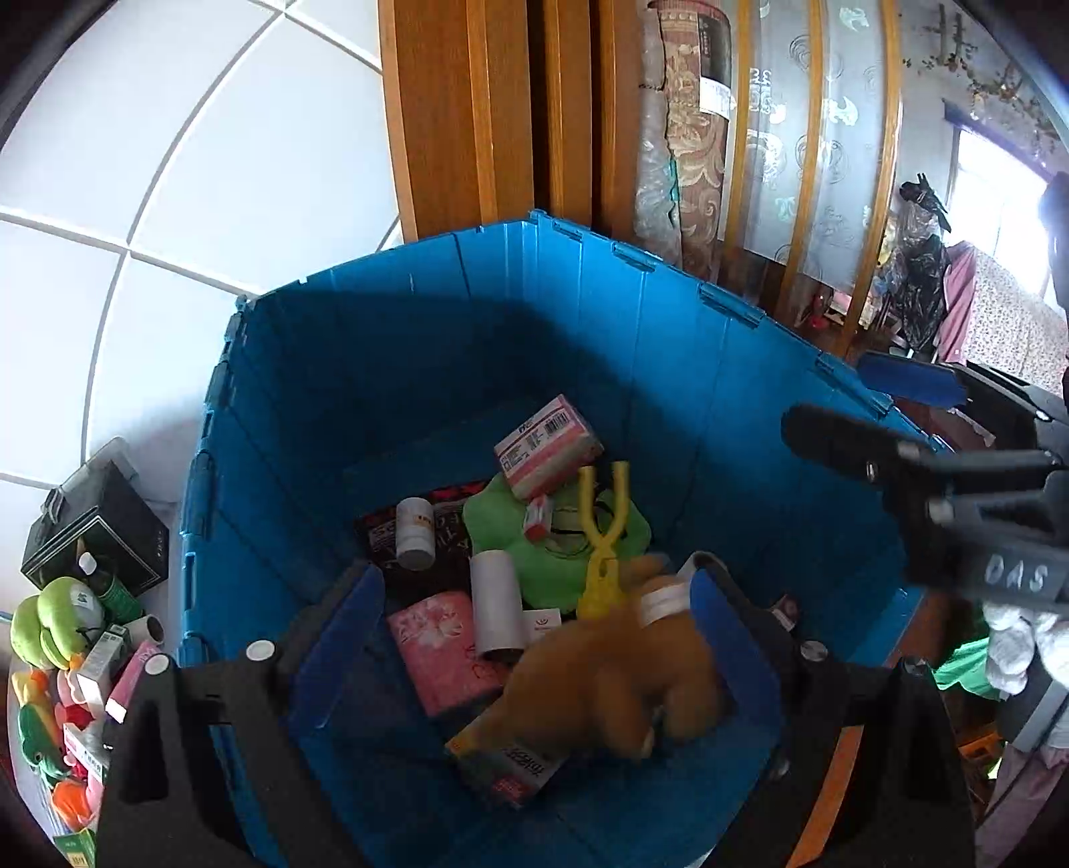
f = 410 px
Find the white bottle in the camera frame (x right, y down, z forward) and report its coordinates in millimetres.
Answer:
-131, 88, 443
